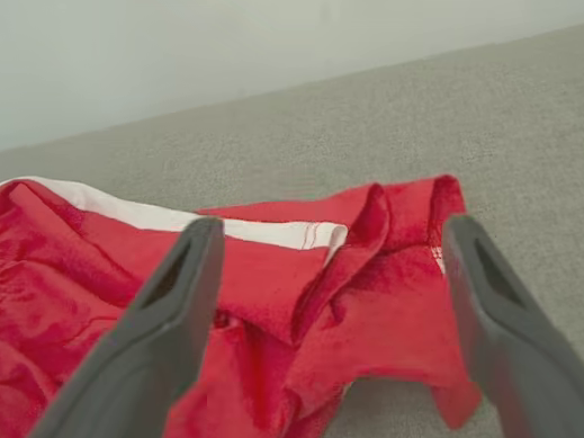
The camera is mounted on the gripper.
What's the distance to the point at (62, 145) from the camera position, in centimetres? 50.9 cm.
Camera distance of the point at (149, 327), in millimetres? 84 mm.
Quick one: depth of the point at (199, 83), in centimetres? 65.3 cm.
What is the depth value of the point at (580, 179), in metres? 0.283 m.
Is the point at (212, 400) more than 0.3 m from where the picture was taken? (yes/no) No.
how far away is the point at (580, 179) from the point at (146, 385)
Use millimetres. 272 mm.
